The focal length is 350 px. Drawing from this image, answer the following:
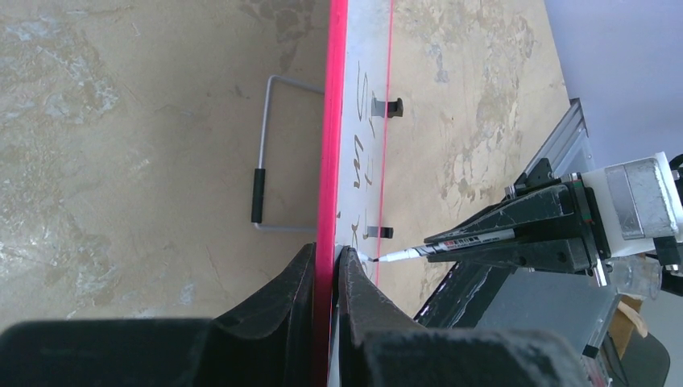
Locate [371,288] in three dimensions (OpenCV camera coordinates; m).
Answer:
(0.007, 0.026, 0.098)

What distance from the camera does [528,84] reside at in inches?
25.31

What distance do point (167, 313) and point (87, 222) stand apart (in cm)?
9.9

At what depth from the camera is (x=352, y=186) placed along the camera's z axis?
0.499ft

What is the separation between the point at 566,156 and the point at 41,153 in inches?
33.57

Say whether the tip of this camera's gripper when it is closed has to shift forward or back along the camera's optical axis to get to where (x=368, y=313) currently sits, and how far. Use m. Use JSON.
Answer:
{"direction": "back", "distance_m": 0.068}

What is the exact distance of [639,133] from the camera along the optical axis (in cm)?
71.8

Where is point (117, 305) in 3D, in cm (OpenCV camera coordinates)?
(-18.7, 8.8, 27.8)

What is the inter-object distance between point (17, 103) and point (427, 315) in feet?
1.616

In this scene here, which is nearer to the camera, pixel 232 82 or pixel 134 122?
pixel 134 122

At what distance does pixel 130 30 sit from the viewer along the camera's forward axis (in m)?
0.275

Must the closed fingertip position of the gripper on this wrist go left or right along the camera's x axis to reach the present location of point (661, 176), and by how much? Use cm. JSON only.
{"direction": "right", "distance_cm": 17.6}

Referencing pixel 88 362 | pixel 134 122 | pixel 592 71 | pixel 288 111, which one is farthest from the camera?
pixel 592 71

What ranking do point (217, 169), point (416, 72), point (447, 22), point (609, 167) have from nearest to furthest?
point (609, 167) → point (217, 169) → point (416, 72) → point (447, 22)

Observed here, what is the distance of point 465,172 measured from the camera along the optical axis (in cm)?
54.3

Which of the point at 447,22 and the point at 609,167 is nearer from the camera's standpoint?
the point at 609,167

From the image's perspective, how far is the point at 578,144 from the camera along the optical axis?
0.772 m

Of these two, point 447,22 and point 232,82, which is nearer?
point 232,82

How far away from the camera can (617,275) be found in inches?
36.01

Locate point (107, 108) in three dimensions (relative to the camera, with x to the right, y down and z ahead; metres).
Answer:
(-0.188, -0.069, 0.269)

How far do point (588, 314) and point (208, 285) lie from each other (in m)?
0.918

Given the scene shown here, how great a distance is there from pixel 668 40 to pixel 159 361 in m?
0.863

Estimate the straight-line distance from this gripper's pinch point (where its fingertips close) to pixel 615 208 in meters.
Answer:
0.186

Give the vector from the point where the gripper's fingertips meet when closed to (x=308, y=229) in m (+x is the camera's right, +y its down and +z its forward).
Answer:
(-0.034, 0.012, 0.232)

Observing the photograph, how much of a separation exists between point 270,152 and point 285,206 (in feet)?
0.189

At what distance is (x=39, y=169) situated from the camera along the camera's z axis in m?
0.247

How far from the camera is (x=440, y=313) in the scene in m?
0.513
